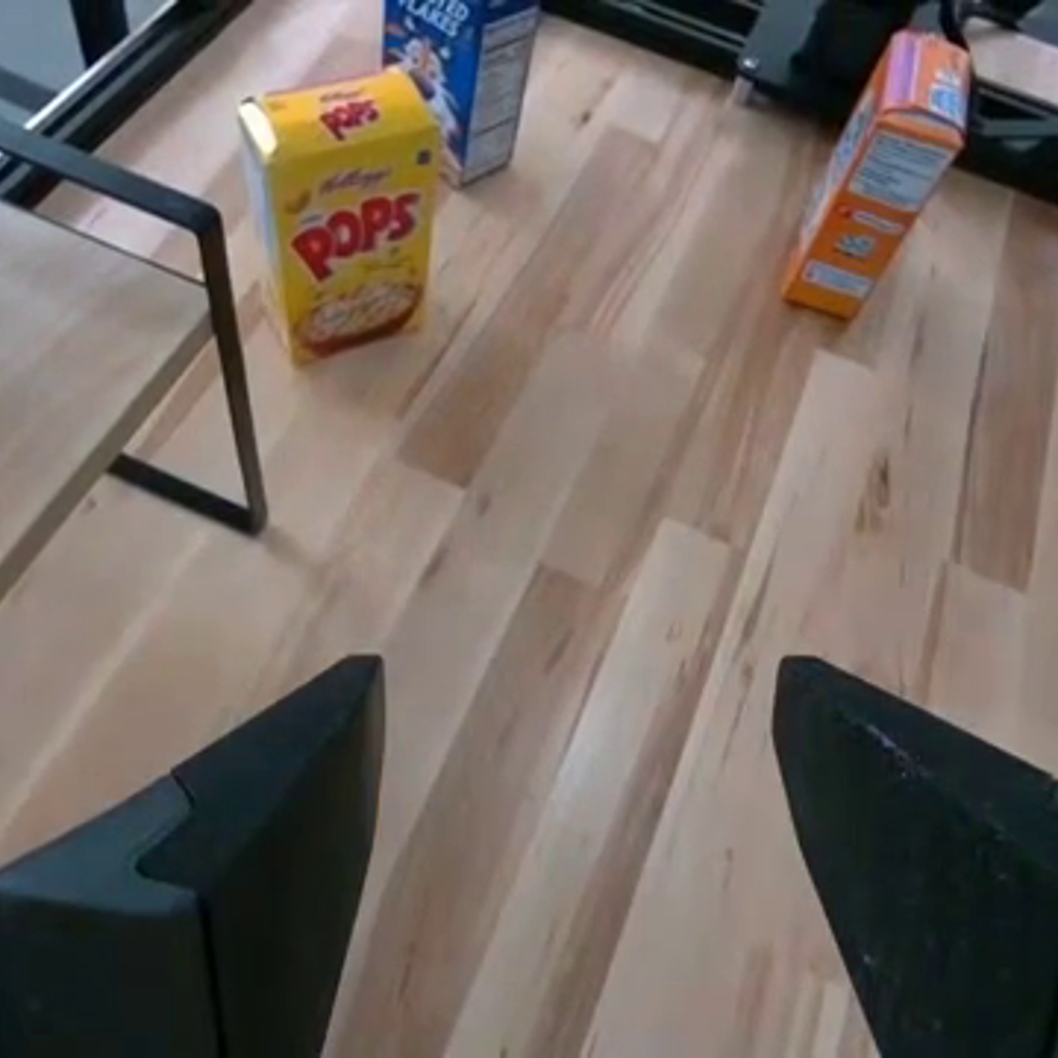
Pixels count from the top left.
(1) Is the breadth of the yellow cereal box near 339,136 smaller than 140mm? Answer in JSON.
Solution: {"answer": true}
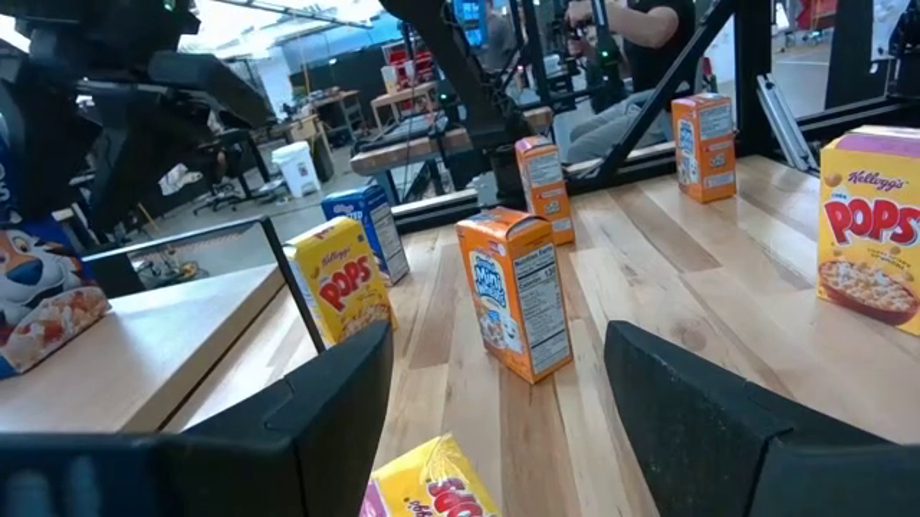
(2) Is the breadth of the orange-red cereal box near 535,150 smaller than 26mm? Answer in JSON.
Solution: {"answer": false}
